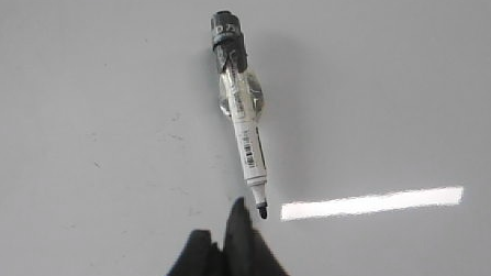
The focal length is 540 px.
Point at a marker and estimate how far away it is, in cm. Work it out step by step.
Position in the image: (247, 130)
Opposite edges: (229, 12), (254, 205)
Size in pixels = √((254 - 229)² + (205 - 12)²) = 195 px
True size ≈ 12.8 cm
Depth = focal length · true size / size in pixels = 540 · 12.8 / 195 = 35.4 cm
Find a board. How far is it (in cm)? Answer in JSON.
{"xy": [38, 69], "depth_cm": 37.4}
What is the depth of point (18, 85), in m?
0.372
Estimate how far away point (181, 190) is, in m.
0.358
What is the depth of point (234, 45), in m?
0.348
